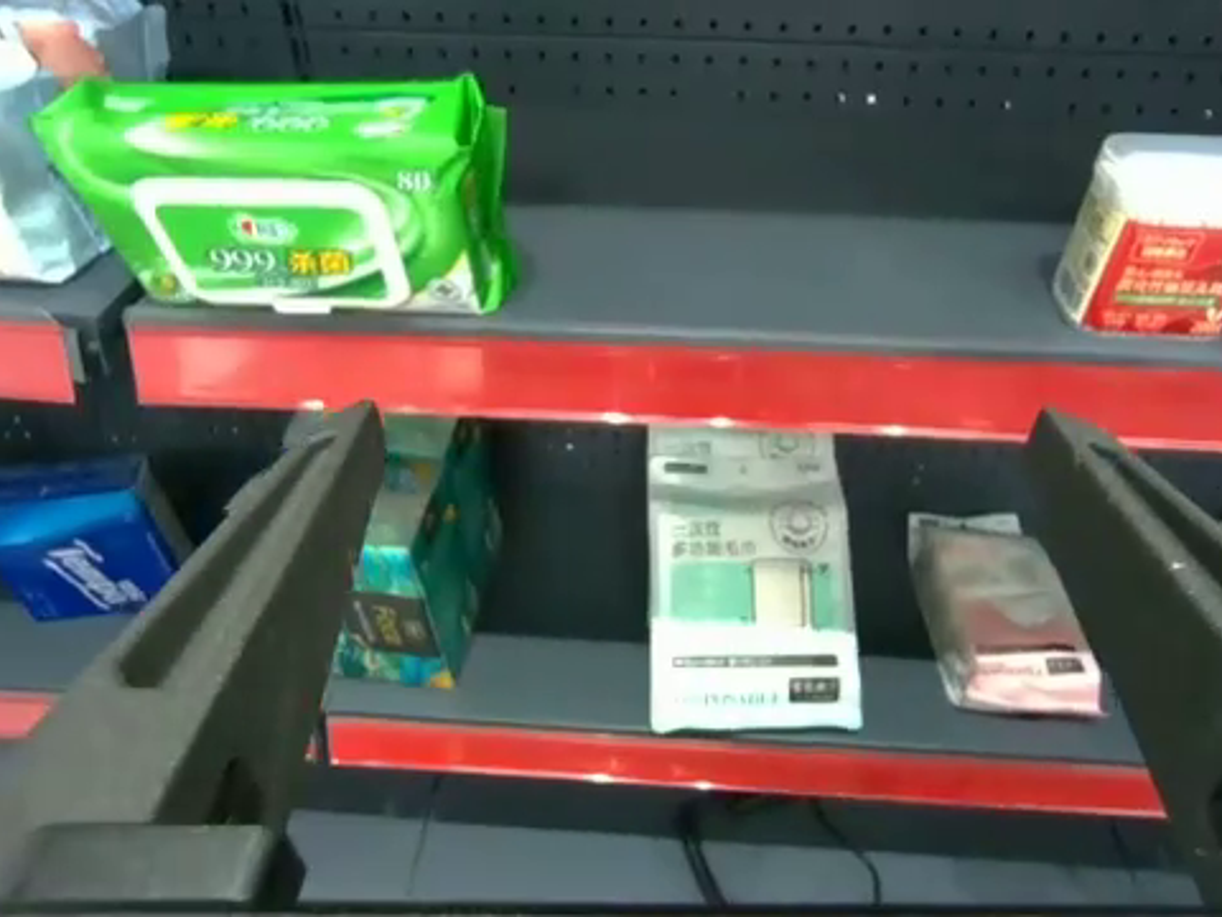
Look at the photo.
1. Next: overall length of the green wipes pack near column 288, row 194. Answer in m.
0.186 meters
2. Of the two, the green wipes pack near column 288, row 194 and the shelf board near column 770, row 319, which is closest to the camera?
the green wipes pack
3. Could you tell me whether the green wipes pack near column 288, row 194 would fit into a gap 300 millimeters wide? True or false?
true
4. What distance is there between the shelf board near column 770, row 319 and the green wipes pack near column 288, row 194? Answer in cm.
23.2 centimeters
